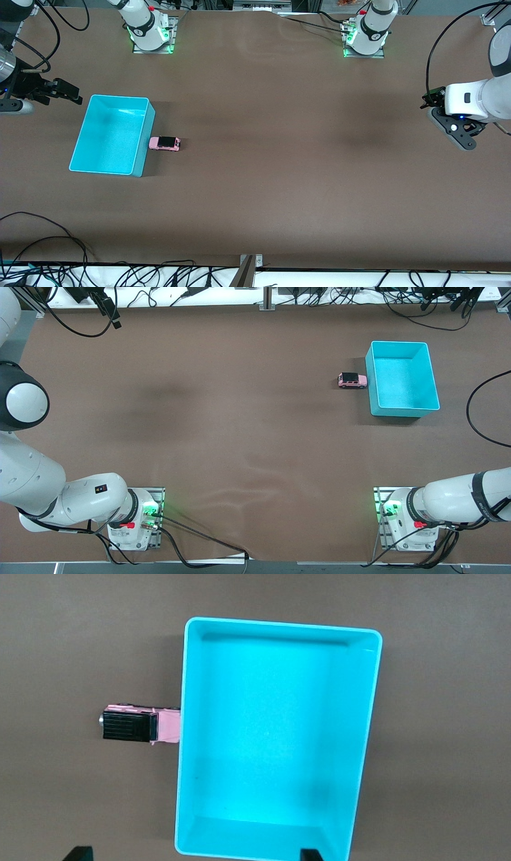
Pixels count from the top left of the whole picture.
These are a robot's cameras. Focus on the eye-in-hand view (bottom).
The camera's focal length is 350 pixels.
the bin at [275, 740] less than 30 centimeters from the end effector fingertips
No
